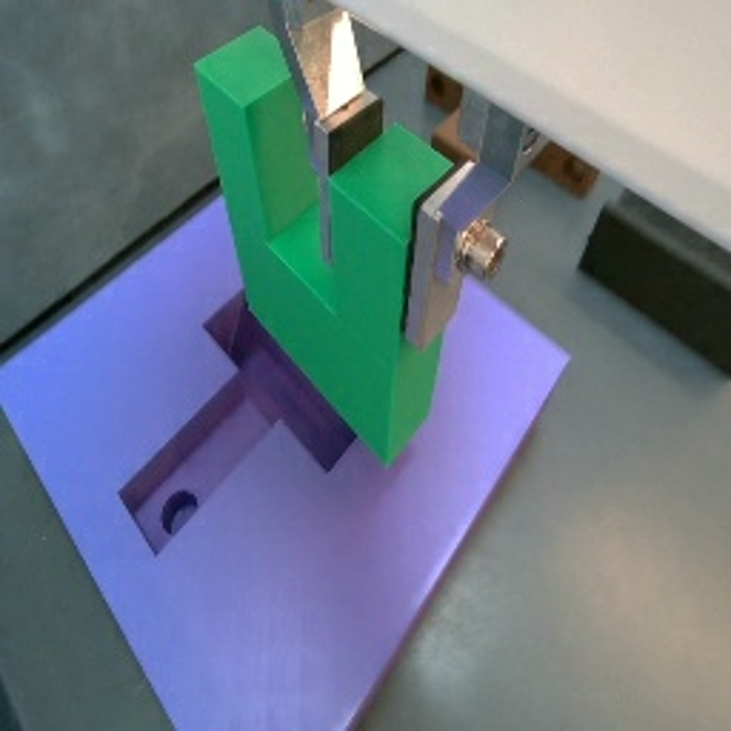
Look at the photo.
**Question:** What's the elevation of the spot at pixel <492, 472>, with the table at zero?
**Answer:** Its height is 5.4 cm.

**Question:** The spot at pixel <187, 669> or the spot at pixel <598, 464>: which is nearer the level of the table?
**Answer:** It's the spot at pixel <598, 464>.

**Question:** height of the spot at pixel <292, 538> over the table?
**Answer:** It's 5.3 cm up.

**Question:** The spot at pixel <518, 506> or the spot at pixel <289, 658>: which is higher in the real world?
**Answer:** The spot at pixel <289, 658> is higher.

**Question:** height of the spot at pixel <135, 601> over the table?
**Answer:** It's 5.3 cm up.

